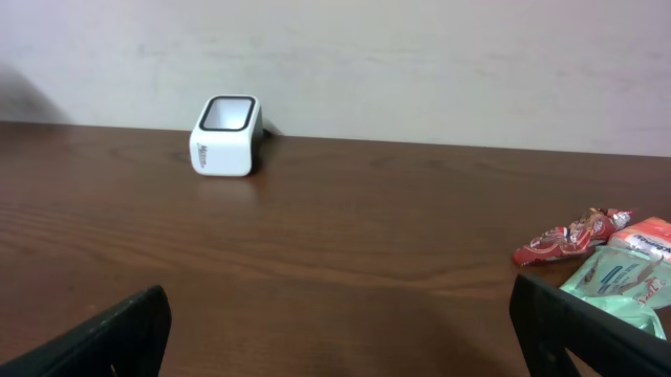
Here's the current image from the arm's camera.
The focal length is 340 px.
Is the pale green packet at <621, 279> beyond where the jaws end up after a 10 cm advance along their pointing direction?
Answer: Yes.
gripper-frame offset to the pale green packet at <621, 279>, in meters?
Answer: Right: 0.244 m, down: 0.119 m, forward: 0.158 m.
